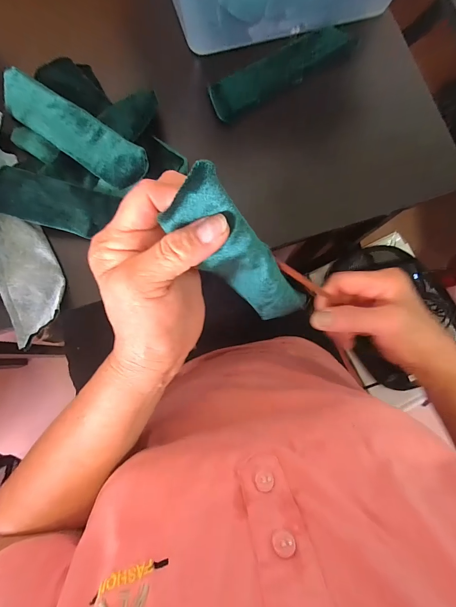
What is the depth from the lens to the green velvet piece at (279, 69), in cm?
32.7
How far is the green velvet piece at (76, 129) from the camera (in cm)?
27.9
